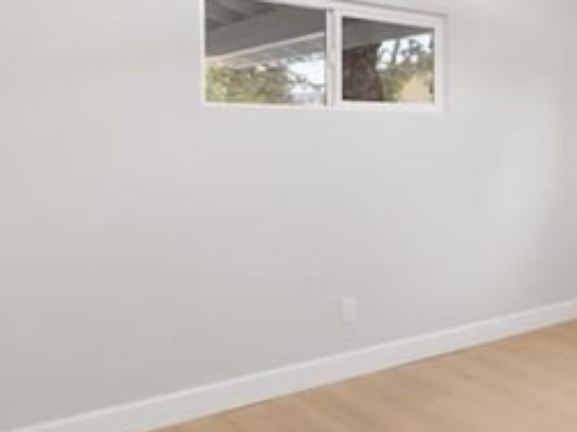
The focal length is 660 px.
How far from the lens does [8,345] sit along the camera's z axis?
9.58 ft

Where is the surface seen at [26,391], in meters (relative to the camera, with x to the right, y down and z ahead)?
(-0.95, 0.66, 2.96)

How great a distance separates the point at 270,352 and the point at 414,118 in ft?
4.78

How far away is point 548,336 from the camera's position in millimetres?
4044

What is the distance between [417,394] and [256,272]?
0.99m

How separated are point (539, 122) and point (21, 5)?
9.64ft

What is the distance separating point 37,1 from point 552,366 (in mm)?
2999

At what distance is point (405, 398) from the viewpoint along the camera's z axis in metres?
3.25

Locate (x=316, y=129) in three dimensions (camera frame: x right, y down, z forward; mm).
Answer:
(158, -441, 3418)

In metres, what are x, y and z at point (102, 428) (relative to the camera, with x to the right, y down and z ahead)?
(-0.71, 0.86, 3.07)

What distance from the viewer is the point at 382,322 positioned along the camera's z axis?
3.68m

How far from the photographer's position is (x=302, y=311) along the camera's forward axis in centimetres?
346

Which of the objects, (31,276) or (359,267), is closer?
(31,276)

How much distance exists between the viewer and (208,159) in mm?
3194

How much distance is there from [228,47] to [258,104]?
0.99ft

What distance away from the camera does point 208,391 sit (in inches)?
128

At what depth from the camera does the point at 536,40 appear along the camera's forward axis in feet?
13.4

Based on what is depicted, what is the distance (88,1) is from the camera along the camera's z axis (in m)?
2.91

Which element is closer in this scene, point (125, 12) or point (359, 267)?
point (125, 12)

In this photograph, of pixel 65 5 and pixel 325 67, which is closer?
pixel 65 5

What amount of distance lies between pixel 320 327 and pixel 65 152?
4.74 ft
